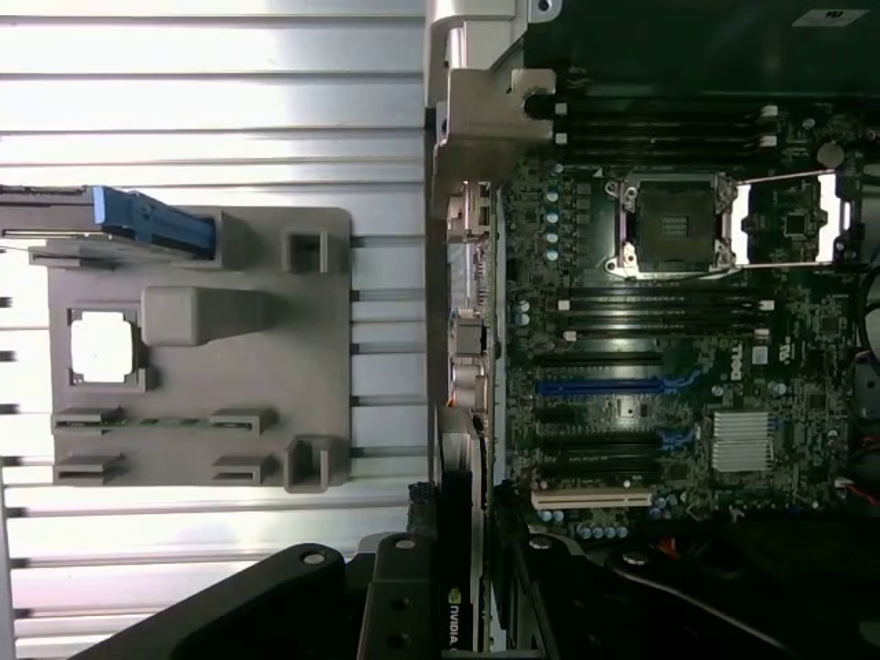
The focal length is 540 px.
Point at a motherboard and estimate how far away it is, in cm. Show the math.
Pixel: (679, 316)
Endpoints: (659, 521), (688, 101)
Apparent size = √((688 − 659)² + (521 − 101)²) = 421 px
Actual size ≈ 30.5 cm
Distance from the camera = focal length × actual size / apparent size = 540 × 30.5 / 421 = 39.1 cm
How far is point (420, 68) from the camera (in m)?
0.393
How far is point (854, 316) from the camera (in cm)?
40.0
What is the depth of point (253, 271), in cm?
39.5
